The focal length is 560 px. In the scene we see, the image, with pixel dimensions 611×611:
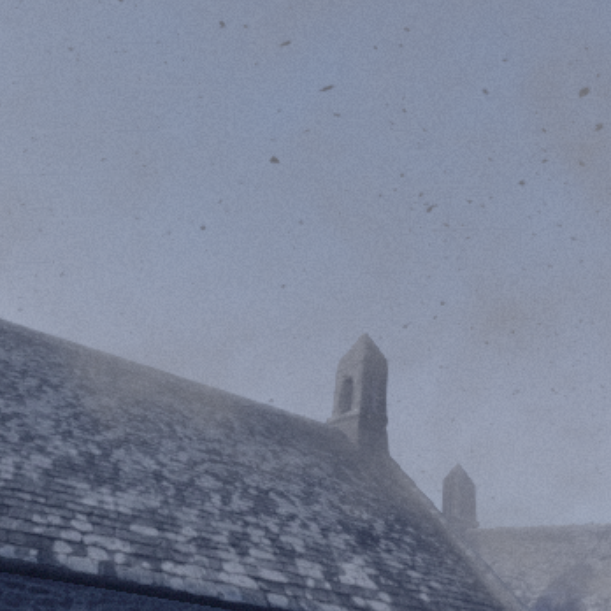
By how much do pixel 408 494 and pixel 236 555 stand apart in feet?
28.1

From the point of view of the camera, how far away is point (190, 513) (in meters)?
11.0

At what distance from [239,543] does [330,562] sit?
229 cm

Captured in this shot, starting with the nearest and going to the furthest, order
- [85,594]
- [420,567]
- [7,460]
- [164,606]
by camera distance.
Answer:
1. [85,594]
2. [164,606]
3. [7,460]
4. [420,567]

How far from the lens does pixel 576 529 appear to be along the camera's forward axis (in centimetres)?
2938

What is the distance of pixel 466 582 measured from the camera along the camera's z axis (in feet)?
46.8

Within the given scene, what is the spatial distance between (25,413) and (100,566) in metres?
4.45

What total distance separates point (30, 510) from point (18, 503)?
247 mm

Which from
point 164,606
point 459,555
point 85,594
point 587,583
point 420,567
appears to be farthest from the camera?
point 587,583

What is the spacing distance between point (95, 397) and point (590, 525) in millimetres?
26237

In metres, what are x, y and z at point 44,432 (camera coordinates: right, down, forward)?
(-5.52, 2.74, 11.06)

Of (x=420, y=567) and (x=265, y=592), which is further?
(x=420, y=567)

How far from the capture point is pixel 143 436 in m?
12.9

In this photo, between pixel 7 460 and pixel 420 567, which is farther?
pixel 420 567

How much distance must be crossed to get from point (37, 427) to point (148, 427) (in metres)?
2.97

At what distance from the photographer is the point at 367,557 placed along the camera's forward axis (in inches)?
511

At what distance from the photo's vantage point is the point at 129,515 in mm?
10007

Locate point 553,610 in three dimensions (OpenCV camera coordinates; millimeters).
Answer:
(10272, 12941, 23879)

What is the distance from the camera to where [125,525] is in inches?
381

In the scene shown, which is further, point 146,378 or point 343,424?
point 343,424

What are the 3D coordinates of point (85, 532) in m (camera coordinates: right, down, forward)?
(-3.83, 3.98, 8.99)

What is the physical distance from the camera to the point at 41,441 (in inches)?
422

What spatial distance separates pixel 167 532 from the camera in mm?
10112
